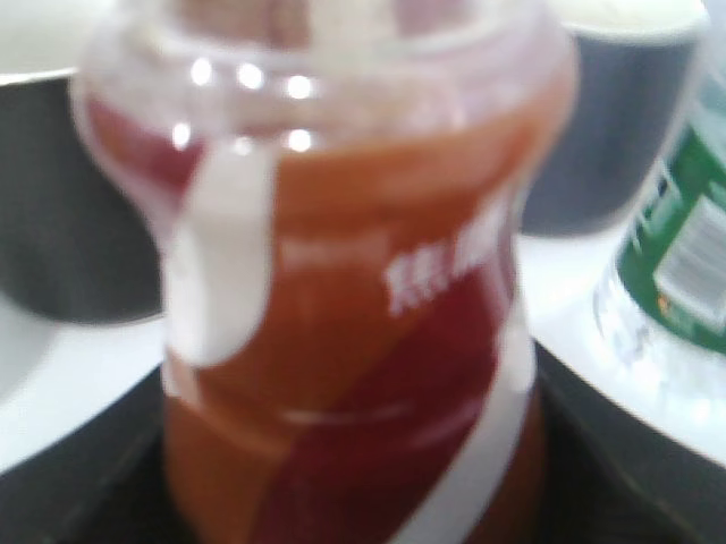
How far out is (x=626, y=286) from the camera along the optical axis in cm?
15.9

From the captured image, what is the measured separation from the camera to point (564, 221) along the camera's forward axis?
8.04 inches

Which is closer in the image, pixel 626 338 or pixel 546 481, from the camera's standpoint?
pixel 546 481

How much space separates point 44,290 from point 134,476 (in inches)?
4.30

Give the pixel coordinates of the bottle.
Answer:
(351, 319)

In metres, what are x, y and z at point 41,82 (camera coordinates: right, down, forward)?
(-0.077, -0.040, 0.133)

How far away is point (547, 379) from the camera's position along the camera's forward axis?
3.63 inches

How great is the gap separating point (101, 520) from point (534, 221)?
18.0 centimetres

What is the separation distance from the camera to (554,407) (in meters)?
0.084

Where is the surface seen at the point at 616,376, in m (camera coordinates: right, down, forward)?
(0.074, 0.037, 0.166)

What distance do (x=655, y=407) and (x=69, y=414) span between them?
167 mm

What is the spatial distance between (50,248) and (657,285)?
163 mm

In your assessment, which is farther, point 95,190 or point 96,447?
point 95,190

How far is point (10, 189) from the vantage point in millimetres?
137

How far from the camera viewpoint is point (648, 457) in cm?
7.1

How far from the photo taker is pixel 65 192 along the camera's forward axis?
14.7cm

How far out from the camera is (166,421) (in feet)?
0.277
